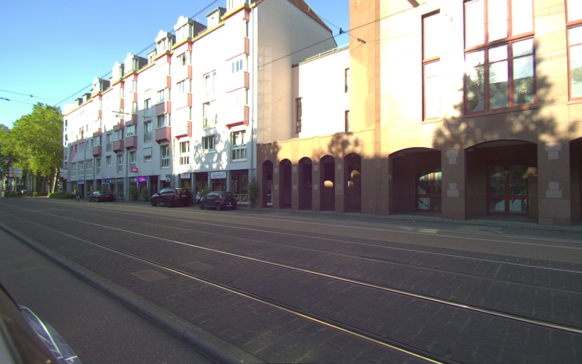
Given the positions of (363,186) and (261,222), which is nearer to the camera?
(261,222)

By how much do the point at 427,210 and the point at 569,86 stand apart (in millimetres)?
8131

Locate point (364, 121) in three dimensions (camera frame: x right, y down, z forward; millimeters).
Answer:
(4867, -3581, 18780)

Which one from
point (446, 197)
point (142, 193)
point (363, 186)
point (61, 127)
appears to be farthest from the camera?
point (61, 127)

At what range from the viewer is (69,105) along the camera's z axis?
5943 centimetres

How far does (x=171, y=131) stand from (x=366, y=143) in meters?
23.0

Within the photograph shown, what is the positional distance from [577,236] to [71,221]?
17733 mm

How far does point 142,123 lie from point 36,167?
44258mm

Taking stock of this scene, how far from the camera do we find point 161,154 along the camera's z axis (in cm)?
3427

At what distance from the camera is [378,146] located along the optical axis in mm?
17049

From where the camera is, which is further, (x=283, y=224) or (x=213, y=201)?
(x=213, y=201)

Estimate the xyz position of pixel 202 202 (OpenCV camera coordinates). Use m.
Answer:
(-6.73, 1.70, 24.37)

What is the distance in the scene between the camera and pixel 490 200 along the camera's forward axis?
16419mm

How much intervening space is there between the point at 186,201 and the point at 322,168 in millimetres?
14633

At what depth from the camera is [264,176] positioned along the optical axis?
23444mm

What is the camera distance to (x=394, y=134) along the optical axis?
1654 cm

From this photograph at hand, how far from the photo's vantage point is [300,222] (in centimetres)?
1261

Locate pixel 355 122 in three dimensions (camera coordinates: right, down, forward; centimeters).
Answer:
(464, -384, 2046)

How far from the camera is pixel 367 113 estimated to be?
1815cm

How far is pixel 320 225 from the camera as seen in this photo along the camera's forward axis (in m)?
11.5

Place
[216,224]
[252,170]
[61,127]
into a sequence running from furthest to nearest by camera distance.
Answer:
1. [61,127]
2. [252,170]
3. [216,224]

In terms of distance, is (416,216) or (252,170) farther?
(252,170)

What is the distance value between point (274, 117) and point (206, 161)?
7758 millimetres
